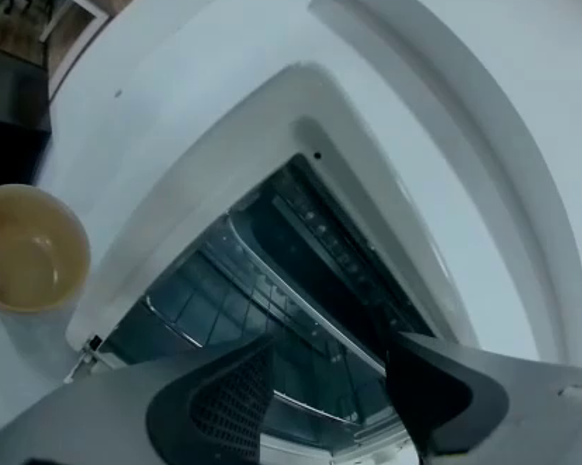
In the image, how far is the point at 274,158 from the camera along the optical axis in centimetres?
7.9

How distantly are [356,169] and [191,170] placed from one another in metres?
0.063

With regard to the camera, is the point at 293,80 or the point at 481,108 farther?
the point at 481,108

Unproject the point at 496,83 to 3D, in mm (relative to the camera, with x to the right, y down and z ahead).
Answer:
(448, -347, 277)

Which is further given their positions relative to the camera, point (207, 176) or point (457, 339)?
point (457, 339)

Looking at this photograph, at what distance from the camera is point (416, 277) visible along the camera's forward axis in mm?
92

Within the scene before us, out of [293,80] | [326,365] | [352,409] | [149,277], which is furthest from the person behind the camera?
[326,365]

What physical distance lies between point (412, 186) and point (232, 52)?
634 millimetres

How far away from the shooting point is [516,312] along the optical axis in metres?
0.444

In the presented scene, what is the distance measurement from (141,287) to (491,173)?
29.49 inches

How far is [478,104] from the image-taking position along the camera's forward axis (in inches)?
14.26

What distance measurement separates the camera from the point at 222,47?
49.6 cm

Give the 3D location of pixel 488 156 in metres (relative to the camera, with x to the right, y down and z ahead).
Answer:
(0.555, -0.222, 0.425)

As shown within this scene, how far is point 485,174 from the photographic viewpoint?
1.422 feet

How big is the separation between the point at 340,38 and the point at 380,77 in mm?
172

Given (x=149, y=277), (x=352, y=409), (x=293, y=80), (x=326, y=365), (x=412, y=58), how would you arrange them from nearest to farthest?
1. (x=293, y=80)
2. (x=149, y=277)
3. (x=352, y=409)
4. (x=326, y=365)
5. (x=412, y=58)

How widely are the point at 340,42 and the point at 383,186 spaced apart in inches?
25.91

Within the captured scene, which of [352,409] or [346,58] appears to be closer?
[352,409]

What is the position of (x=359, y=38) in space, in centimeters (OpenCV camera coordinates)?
(16.9, -56.2, 45.8)

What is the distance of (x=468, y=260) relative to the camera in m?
0.465

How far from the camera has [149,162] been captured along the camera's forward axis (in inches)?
21.57

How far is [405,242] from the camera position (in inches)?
3.29

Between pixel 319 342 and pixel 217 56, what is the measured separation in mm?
784
